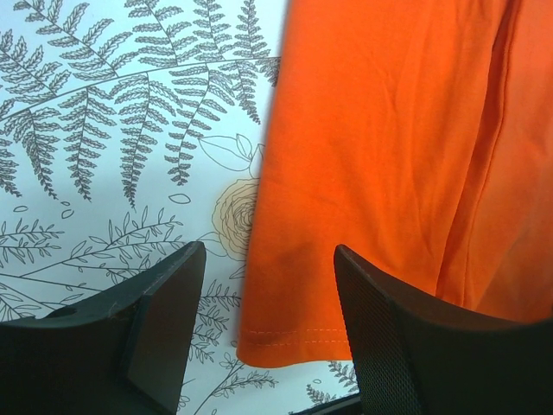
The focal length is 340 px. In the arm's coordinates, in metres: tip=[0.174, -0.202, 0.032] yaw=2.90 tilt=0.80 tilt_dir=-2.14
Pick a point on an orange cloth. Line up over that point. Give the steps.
Orange cloth: at (409, 153)
Where the gripper would land: (258, 244)
Gap right in the image ~ 0.084 m
Gap up in the image ~ 0.044 m
Image right, in the arm's axes = (cos(yaw), sin(yaw)) = (cos(2.90), sin(2.90)) = (-0.971, 0.239)
Image up, in the arm's axes = (-sin(yaw), cos(yaw)) = (-0.239, -0.971)
Move = gap right * image right + gap up * image up = 0.084 * (-0.971, 0.239) + 0.044 * (-0.239, -0.971) = (-0.092, -0.023) m
New position = tip + move = (0.174, -0.202) + (-0.092, -0.023) = (0.082, -0.225) m
Distance to move = sqrt((-0.092)**2 + (-0.023)**2) = 0.095 m
Already lined up (within 0.02 m)? 0.095 >= 0.02, so no
